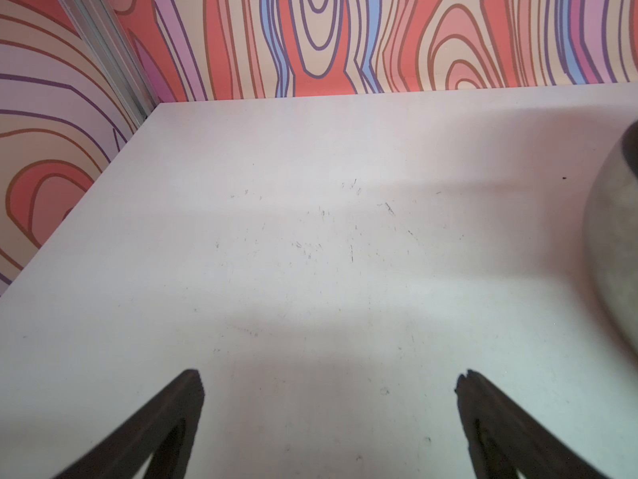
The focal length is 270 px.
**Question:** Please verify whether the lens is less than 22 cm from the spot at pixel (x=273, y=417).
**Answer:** yes

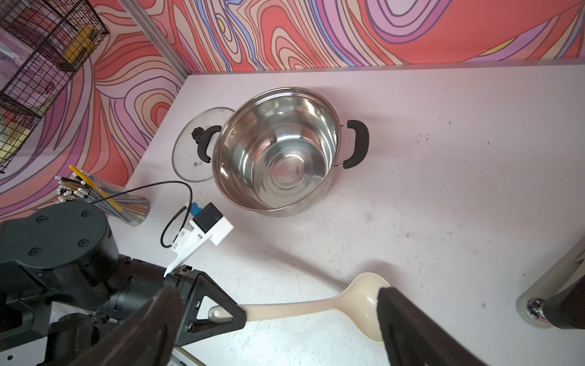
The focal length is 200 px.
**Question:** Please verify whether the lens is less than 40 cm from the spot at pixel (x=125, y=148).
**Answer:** no

